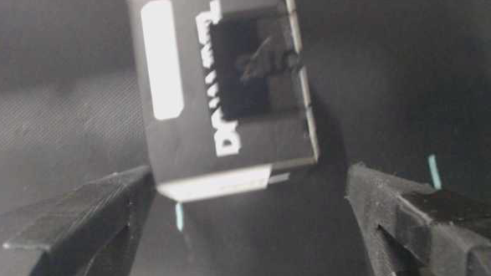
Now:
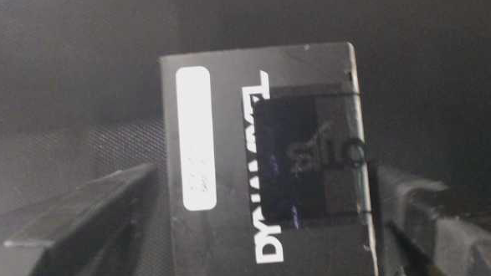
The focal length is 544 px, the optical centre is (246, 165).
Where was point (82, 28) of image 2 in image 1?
out of view
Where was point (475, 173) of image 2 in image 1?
[417, 99]
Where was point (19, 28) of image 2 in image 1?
[14, 2]
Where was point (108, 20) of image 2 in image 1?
out of view
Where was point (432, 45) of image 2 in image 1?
out of view
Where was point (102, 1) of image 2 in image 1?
out of view
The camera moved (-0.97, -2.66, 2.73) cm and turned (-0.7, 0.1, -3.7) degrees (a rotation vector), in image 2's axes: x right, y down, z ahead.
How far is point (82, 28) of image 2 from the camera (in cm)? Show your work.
In image 1: out of view, so can't triangulate
Estimated depth: about 19.1 cm
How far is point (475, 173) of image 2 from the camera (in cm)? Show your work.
In image 1: (417, 99)
Lens distortion: small
With the camera's turn undone = (417, 99) rotated by (0.7, -0.1, 3.7) degrees = (420, 103)
Disparity in y = 103 - 173 = -70 px
Pixels from centre = 103 - 165 = -62 px
Depth = (focal length * move down - pixels from centre * move ahead) / disparity = (544 * (-2.66) - (-62) * 2.73) / (-70) = (-1447.04 - (-169.26)) / (-70) = -1277.78 / (-70) = 18.3 cm
